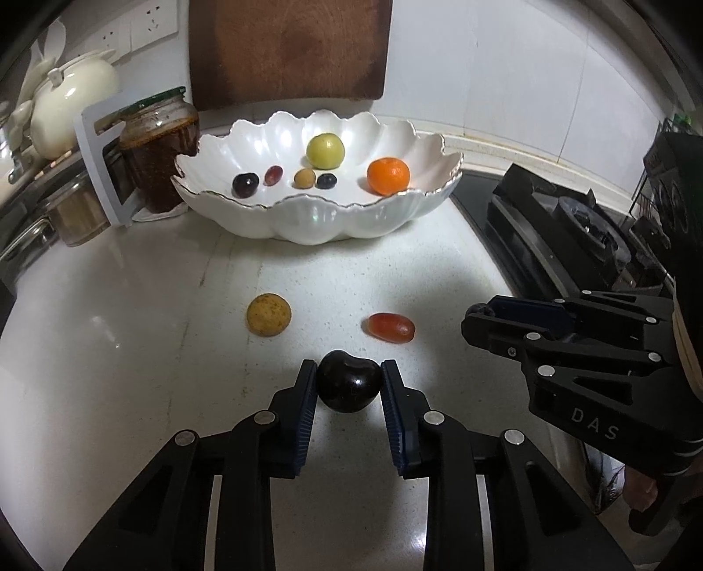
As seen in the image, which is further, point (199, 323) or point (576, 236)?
point (576, 236)

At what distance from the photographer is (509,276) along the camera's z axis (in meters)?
0.210

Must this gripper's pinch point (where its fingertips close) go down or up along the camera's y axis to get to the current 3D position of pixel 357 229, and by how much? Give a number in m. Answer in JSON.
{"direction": "up", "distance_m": 0.082}

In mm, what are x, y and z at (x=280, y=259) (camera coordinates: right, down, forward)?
(-55, -32, 212)

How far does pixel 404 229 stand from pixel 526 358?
0.586 feet

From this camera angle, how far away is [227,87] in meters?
0.254

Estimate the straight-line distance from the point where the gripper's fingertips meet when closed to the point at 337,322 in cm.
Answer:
4.9

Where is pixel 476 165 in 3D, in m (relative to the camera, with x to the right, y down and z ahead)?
(0.224, -0.233, 0.394)

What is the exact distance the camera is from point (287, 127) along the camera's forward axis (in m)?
0.313

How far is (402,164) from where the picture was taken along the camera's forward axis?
249 mm

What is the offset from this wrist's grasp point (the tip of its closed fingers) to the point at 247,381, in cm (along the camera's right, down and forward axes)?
(-5.9, 1.4, 1.5)

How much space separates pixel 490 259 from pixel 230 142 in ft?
1.056

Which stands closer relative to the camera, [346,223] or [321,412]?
[321,412]

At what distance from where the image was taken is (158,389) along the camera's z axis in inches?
5.30

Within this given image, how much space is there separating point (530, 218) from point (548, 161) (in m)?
0.338

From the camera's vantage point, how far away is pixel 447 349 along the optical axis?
0.165 meters

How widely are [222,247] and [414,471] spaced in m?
0.226

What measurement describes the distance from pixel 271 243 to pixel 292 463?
0.635 ft

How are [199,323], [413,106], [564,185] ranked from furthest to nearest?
1. [564,185]
2. [413,106]
3. [199,323]

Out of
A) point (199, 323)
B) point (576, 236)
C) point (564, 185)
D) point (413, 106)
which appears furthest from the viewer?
point (564, 185)

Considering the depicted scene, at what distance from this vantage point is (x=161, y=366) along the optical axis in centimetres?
14.5

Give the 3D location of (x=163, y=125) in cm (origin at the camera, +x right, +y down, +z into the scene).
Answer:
(-19.3, -18.0, 18.8)

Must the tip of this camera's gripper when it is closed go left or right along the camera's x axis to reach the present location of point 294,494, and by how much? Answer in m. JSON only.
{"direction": "left", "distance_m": 0.027}

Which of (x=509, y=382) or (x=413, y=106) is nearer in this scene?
(x=509, y=382)

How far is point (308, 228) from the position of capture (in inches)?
6.53

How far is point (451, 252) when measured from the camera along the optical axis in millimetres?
229

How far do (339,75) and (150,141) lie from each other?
0.802 feet
